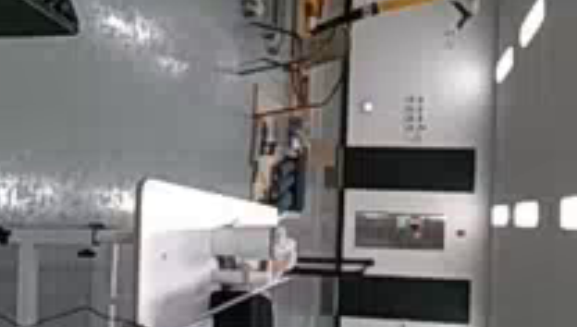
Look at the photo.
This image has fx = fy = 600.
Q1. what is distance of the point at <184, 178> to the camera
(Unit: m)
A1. Roughly 3.385 m.

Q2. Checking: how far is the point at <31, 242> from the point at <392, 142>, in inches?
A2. Roughly 347.8 in in a straight line.

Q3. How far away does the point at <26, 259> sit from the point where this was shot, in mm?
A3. Around 1330 mm.

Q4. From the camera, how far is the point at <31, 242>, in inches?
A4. Close to 51.6 in.

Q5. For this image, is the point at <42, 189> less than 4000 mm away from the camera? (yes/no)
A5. Yes.

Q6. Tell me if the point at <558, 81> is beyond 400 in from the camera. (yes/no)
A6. No.

